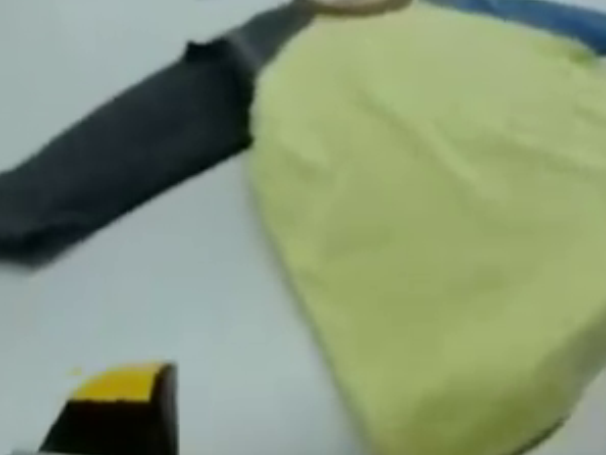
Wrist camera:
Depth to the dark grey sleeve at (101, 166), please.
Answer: 26.5 cm.
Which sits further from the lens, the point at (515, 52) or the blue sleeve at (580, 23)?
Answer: The blue sleeve at (580, 23).
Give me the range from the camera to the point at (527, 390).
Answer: 15.6 cm.
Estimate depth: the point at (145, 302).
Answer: 20.6 cm.
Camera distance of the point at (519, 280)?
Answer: 19.2 cm.
